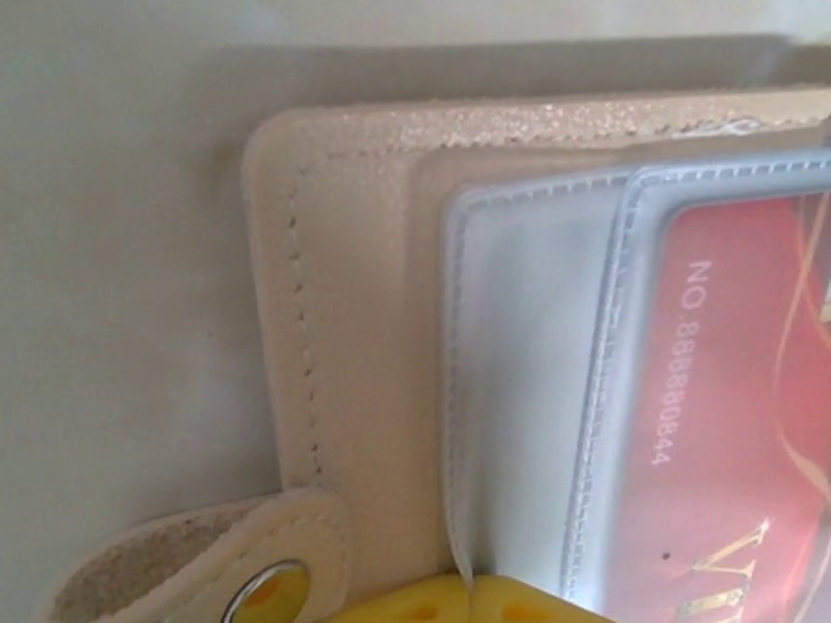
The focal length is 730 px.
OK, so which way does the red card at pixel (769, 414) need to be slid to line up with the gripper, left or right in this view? left
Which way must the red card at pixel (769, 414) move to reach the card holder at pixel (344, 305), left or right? left
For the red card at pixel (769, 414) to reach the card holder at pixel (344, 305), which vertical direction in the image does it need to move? up
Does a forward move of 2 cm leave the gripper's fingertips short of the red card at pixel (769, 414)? no
